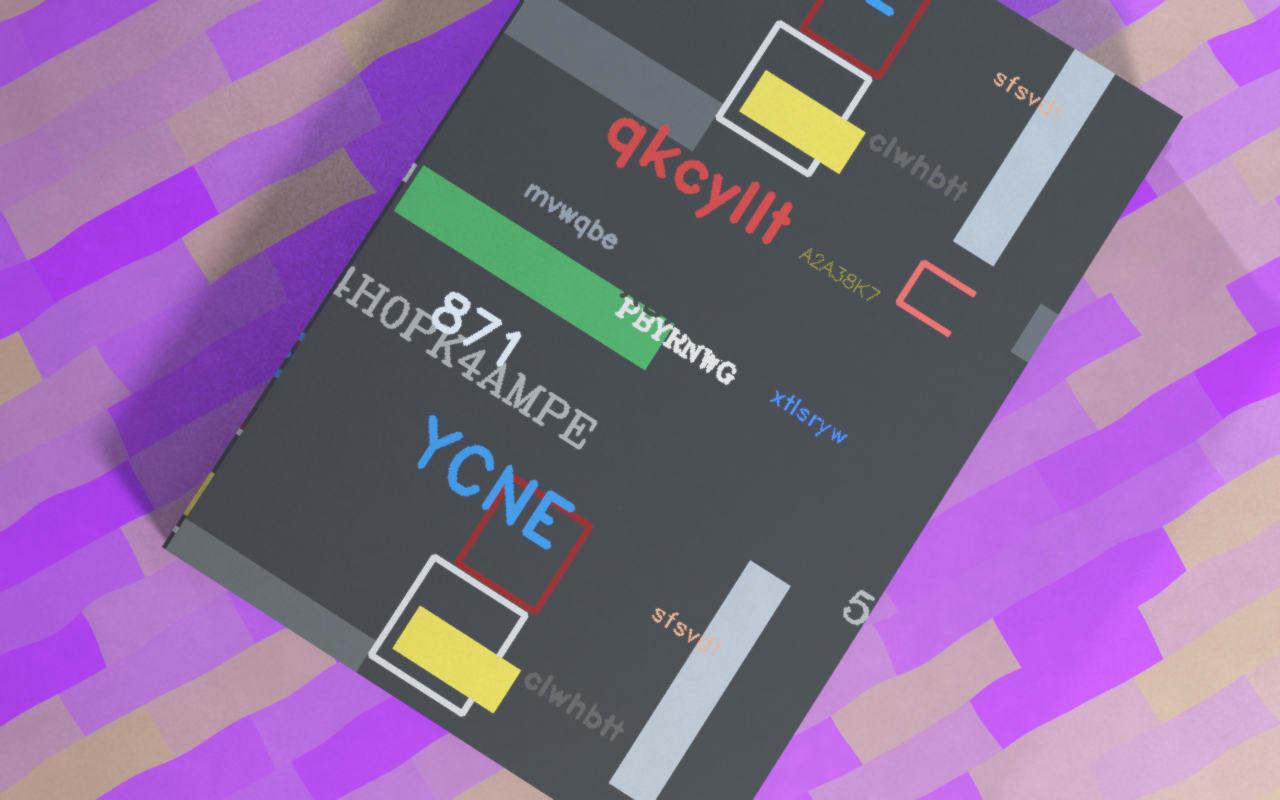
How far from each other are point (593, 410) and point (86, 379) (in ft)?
0.339

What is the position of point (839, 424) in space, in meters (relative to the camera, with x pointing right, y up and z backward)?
(0.038, -0.005, -0.628)

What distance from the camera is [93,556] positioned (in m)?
0.646

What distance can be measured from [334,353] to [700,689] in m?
0.095

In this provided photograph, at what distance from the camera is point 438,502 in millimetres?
626

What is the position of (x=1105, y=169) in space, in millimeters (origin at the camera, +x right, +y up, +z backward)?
(90, 45, -634)

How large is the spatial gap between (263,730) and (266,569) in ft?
0.121

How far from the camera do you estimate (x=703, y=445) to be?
628mm

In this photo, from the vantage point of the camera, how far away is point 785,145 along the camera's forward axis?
634mm

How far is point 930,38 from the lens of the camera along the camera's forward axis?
63.7 cm

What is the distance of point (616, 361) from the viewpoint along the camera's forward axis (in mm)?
629

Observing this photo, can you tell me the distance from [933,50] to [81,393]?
0.181 metres

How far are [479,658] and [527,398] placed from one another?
0.051 m

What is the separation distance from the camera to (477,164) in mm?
634

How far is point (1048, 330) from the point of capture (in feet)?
2.069

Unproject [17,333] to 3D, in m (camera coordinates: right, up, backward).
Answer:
(-0.124, 0.013, -0.651)

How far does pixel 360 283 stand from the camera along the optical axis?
0.631 meters

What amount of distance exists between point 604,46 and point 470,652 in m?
0.120
